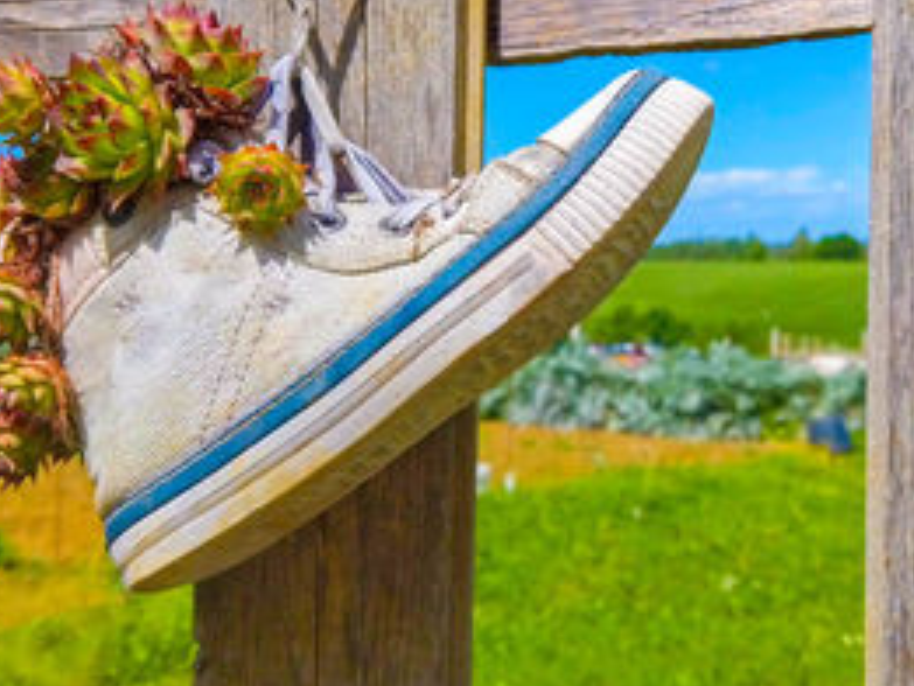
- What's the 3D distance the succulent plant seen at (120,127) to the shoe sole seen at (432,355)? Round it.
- 13 centimetres
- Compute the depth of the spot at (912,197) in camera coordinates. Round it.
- 53 centimetres
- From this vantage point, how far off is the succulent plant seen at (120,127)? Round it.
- 54 centimetres
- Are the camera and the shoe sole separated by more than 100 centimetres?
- Nope
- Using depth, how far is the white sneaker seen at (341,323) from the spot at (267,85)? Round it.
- 10 centimetres
